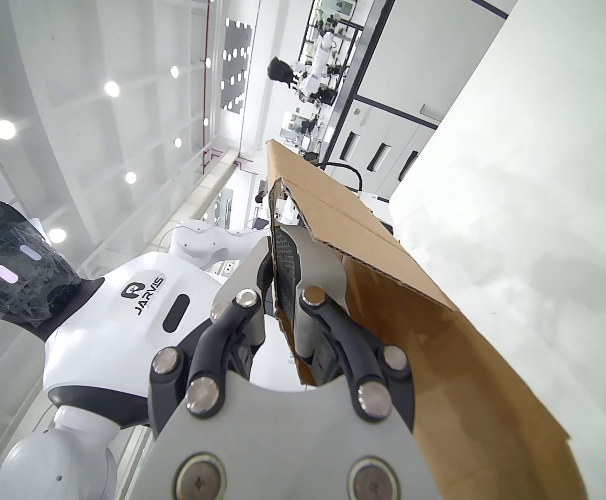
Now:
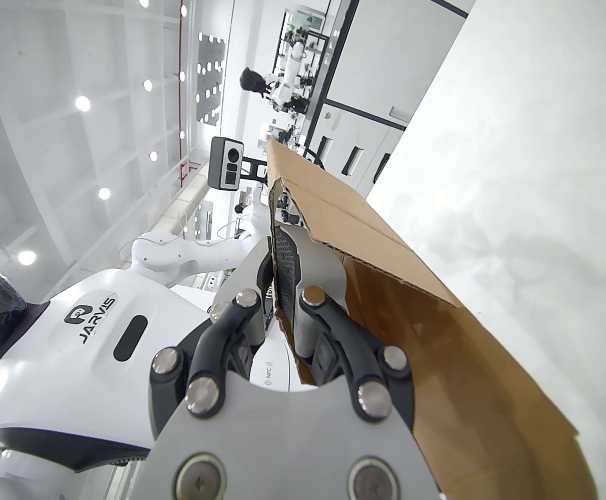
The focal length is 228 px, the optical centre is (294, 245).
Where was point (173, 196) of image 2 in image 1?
[195, 183]
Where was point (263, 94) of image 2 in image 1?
[290, 85]
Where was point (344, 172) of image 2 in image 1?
[370, 168]
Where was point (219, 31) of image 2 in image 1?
[247, 17]
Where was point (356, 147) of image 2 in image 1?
[383, 144]
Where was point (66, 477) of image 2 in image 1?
[113, 431]
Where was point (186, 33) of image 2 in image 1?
[214, 18]
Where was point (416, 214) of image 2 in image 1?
[441, 216]
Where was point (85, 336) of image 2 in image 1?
[140, 309]
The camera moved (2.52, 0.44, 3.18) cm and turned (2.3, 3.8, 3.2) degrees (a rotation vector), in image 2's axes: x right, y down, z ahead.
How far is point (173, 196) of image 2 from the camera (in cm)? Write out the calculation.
In image 1: (195, 183)
Lens distortion: small
Corrected for the turn = (195, 183) rotated by (-2.3, -3.8, -3.2) degrees = (174, 197)
Parallax in x = 174 − 173 = 1 px, too small to triangulate
Depth ≈ 622.2 cm
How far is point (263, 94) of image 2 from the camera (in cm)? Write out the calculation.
In image 1: (290, 85)
Lens distortion: small
Corrected for the turn = (290, 85) rotated by (-2.3, -3.8, -3.2) degrees = (267, 98)
Parallax in x = 267 − 263 = 4 px, too small to triangulate
Depth ≈ 199.7 cm
